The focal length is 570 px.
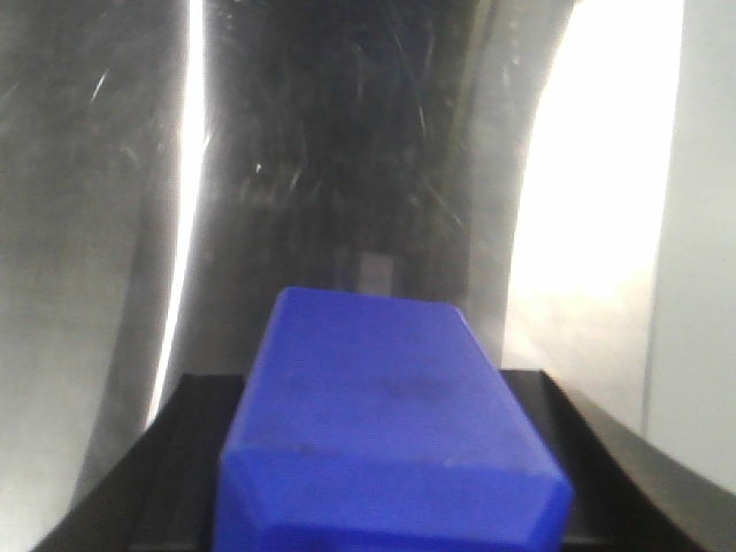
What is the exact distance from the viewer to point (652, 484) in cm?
7.4

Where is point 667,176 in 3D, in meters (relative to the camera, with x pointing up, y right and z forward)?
(0.031, 0.117, 0.223)

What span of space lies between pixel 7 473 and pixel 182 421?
0.15 m

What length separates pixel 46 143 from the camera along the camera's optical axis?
21.6cm

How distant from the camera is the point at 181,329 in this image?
20.9 centimetres

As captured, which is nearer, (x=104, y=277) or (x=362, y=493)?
(x=362, y=493)

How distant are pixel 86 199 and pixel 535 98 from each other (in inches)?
6.90

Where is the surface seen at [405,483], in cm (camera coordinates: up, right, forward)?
(-2.6, 0.4, 6.4)

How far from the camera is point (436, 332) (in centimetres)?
10.3

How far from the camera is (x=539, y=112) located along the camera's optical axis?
223mm

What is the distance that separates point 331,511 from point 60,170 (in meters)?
0.20

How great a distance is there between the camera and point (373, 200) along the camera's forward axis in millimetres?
217

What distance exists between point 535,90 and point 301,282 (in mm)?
118

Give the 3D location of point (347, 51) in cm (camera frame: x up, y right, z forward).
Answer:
(8.0, -0.8, 22.3)

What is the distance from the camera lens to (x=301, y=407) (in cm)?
7.6

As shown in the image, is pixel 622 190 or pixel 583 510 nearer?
pixel 583 510

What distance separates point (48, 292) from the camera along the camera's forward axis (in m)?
0.21

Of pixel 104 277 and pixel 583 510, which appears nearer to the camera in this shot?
pixel 583 510

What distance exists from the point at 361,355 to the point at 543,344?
0.14m

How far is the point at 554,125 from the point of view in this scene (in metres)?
0.22
